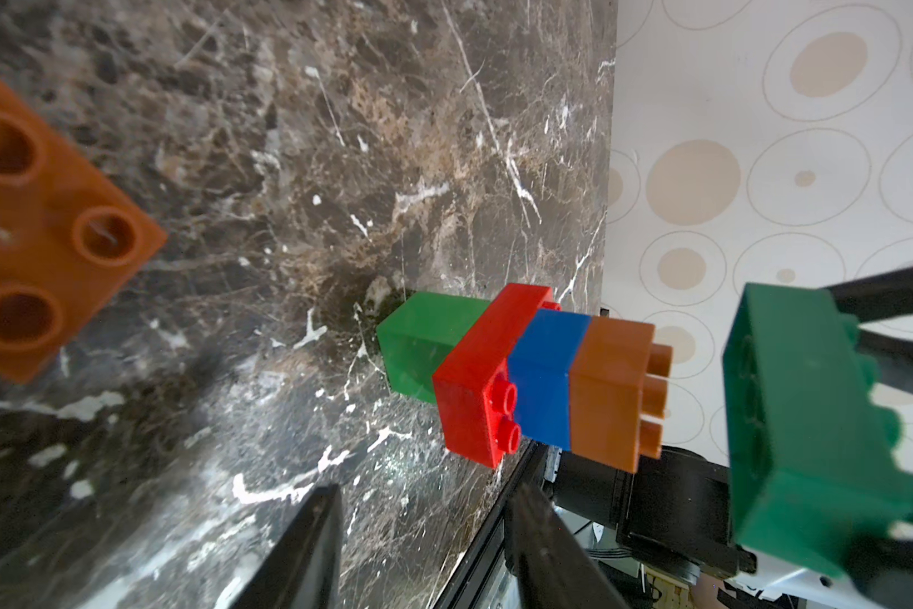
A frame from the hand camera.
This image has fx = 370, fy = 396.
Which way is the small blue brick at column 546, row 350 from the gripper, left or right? right
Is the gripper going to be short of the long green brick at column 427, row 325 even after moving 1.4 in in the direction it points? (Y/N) Y
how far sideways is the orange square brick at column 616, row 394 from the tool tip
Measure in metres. right 0.055 m
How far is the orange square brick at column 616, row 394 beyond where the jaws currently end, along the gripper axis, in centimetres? ~2.2 cm
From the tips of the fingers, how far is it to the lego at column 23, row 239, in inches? ~3.7 in
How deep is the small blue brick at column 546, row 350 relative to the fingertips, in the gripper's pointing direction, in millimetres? ~39 mm
